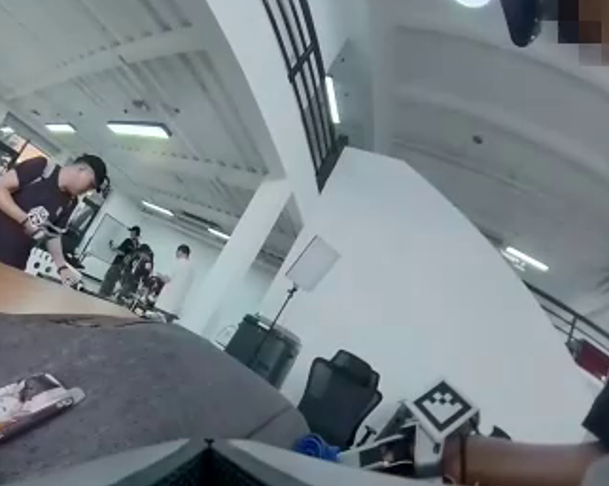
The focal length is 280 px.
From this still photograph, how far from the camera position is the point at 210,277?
98.85 inches

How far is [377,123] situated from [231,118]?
8.530 feet

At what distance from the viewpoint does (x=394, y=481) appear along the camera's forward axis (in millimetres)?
69

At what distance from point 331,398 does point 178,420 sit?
2.063 metres

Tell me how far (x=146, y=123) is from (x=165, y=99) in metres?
0.343

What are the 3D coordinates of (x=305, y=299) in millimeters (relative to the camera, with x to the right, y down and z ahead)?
(23, 599, 3078)

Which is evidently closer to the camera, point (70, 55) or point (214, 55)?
point (214, 55)

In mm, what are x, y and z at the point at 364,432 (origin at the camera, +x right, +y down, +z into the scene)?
(611, 1582, 2231)

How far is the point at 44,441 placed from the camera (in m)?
0.093

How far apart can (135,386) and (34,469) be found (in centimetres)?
10.0

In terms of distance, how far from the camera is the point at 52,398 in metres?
0.119

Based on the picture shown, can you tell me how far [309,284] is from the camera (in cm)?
230.3

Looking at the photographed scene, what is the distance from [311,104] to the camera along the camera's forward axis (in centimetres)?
319.8

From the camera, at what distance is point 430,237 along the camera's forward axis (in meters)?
3.242

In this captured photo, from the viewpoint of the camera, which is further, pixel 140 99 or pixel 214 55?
pixel 140 99

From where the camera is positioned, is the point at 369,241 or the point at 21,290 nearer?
the point at 21,290

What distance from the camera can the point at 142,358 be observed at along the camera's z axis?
211 millimetres

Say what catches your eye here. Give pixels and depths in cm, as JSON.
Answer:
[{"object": "backpack", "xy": [108, 381], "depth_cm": 16.5}]
